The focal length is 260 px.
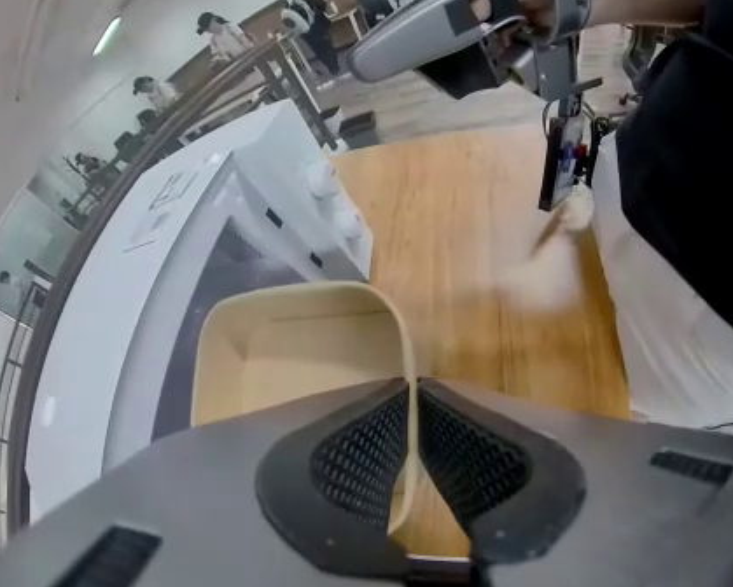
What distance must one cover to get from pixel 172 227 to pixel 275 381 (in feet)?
0.42

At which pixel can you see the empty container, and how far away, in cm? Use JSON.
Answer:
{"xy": [291, 352], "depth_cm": 17.8}

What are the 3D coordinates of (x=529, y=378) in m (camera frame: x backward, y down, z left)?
(-0.256, 0.099, -0.174)

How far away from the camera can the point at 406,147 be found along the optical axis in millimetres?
507

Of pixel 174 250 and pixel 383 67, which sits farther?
pixel 174 250

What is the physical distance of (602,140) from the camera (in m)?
0.19

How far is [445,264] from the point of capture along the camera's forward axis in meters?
0.36

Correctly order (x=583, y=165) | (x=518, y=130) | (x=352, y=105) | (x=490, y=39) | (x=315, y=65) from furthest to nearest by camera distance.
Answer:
(x=315, y=65) > (x=352, y=105) > (x=518, y=130) > (x=583, y=165) > (x=490, y=39)

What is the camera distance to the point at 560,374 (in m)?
0.24

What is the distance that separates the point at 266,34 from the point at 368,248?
4.66 m

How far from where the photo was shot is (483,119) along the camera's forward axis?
1.48 metres

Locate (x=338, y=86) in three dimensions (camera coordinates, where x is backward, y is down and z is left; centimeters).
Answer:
(-269.6, -250.4, 43.1)

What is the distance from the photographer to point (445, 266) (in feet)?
1.17

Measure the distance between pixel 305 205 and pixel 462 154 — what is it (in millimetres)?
349

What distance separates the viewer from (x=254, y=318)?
7.35 inches

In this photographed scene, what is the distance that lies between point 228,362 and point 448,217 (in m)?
0.35

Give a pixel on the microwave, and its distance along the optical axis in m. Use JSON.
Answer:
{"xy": [188, 245], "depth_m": 0.171}

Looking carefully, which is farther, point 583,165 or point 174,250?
point 583,165

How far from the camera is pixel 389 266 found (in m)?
0.39
